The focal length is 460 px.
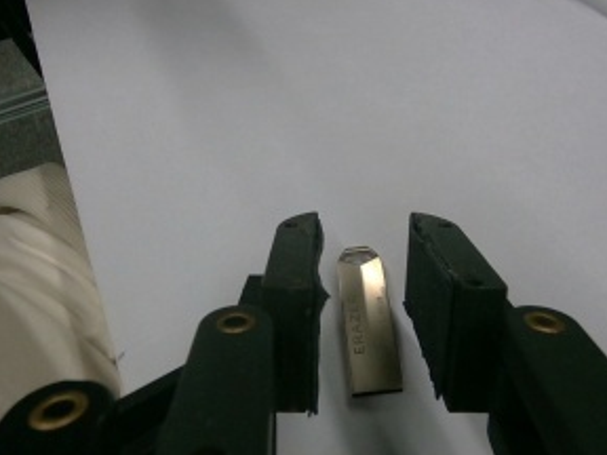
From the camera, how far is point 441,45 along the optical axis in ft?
0.58

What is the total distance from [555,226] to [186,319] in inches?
4.18

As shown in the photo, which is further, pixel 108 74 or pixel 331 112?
pixel 108 74

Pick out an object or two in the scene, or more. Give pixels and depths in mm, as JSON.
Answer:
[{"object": "small silver USB stick", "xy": [367, 323], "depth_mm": 113}]

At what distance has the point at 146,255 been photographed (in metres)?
0.14

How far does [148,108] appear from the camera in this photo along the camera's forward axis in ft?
0.56

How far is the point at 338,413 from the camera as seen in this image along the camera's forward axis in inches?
4.18

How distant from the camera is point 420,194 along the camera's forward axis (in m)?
0.14

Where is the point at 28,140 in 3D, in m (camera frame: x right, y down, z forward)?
(-0.656, -0.209, 1.119)

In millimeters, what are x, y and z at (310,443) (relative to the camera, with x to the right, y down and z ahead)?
(2, 49, 103)

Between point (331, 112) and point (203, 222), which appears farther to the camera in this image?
point (331, 112)

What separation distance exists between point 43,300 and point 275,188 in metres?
0.14

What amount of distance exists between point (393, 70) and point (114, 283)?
0.12 meters

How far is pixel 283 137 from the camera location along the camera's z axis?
0.16 metres

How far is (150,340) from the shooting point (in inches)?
4.77

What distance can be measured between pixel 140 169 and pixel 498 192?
0.12 metres

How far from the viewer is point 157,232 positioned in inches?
5.50

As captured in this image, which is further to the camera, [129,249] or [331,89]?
[331,89]
